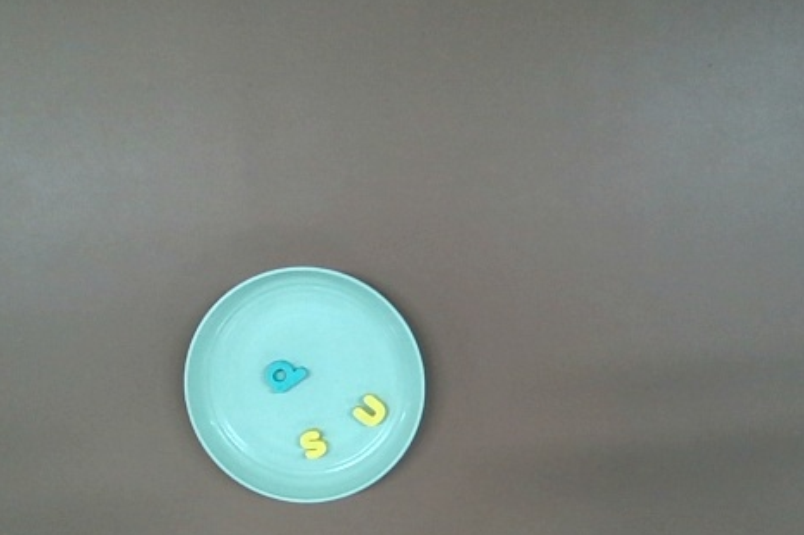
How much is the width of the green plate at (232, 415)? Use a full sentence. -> For the green plate at (232, 415), the width is 7.9 in.
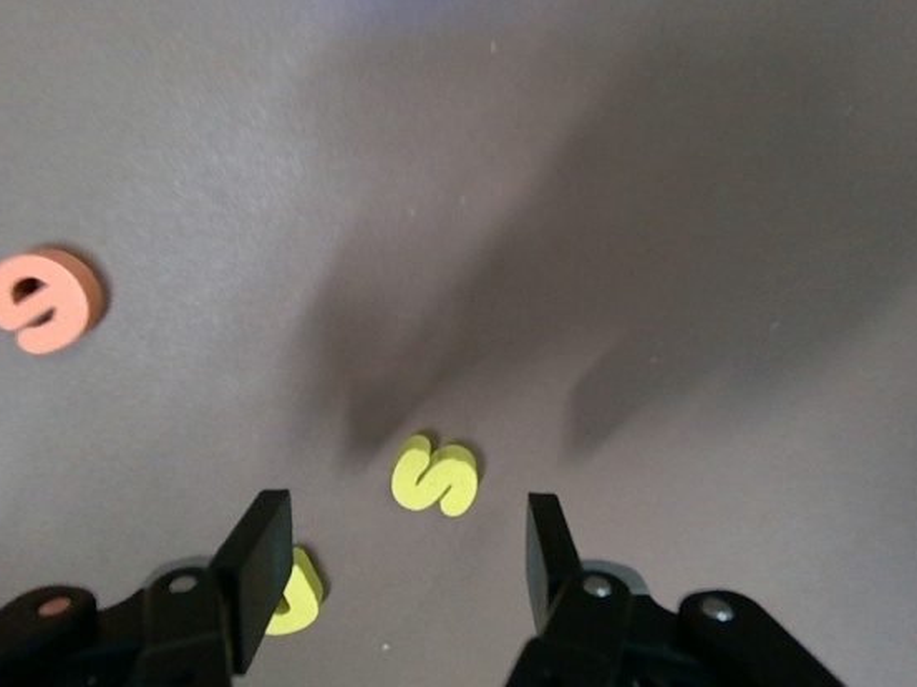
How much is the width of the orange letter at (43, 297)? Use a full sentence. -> For the orange letter at (43, 297), the width is 1.0 in.
